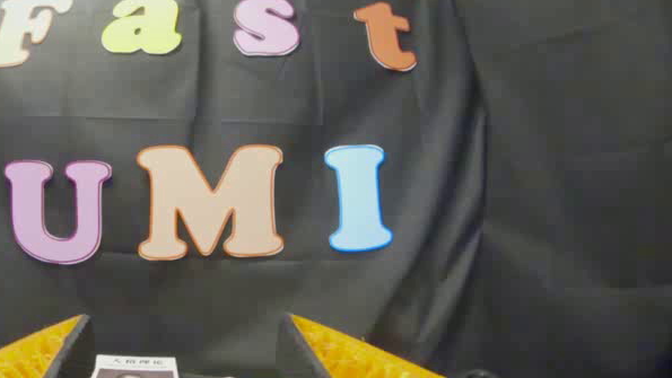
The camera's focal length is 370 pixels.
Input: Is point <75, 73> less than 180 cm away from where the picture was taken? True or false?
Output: true
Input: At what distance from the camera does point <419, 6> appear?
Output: 111.9 cm
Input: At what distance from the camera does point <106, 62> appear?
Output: 83.8 cm
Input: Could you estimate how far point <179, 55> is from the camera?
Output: 91.0 cm
